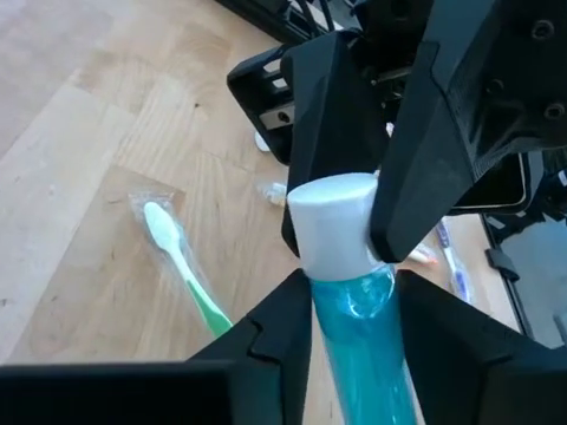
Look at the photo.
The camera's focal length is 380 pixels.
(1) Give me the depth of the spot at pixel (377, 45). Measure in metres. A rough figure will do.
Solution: Roughly 0.14 metres.
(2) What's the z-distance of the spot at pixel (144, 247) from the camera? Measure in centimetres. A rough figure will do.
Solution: The camera is 23 centimetres from the spot at pixel (144, 247).
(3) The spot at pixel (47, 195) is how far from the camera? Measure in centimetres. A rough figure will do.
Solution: Estimated at 21 centimetres.
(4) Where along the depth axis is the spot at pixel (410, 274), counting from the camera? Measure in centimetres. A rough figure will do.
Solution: Roughly 10 centimetres from the viewpoint.
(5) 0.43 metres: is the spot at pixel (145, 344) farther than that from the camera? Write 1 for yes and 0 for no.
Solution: 0
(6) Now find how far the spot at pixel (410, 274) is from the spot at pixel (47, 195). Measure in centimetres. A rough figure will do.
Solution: My estimate is 20 centimetres.
